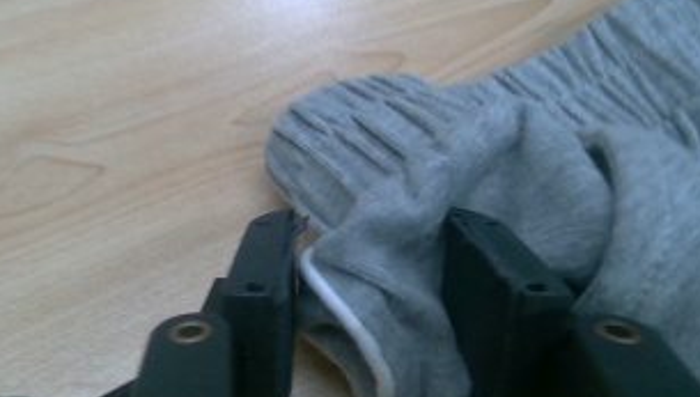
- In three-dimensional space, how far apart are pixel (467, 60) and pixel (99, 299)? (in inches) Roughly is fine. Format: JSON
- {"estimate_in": 5}
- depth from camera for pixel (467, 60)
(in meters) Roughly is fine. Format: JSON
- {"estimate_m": 0.17}
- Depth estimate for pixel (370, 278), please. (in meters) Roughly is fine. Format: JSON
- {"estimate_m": 0.09}
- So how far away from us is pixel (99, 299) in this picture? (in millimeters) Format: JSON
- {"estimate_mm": 111}
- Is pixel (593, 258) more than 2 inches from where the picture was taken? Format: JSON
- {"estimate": true}
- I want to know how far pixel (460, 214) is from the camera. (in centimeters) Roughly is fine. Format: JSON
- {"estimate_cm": 10}
